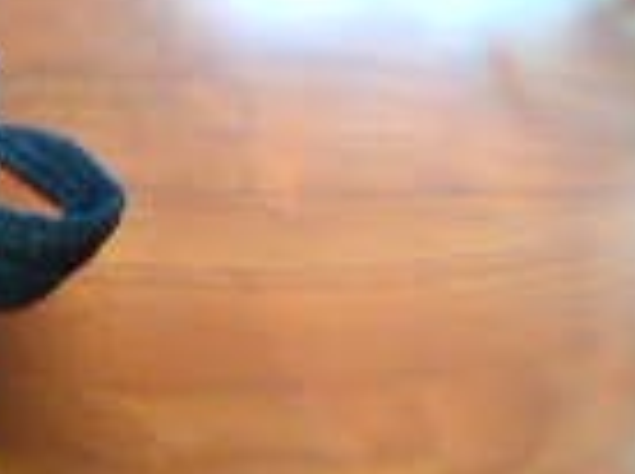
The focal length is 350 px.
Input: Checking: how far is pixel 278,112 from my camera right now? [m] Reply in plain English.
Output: 0.12 meters from the camera.
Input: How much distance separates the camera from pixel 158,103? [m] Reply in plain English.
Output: Somewhere near 0.11 meters.
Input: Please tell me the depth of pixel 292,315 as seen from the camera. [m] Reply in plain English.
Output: The depth is 0.11 meters.
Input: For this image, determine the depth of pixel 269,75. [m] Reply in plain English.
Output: Approximately 0.12 meters.
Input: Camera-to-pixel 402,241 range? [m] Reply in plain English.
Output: Roughly 0.12 meters from the viewpoint.
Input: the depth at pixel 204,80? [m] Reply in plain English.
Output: Roughly 0.11 meters from the viewpoint.
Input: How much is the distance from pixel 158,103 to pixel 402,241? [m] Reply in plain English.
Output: About 0.10 meters.
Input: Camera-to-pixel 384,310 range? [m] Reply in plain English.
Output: 0.11 meters from the camera.
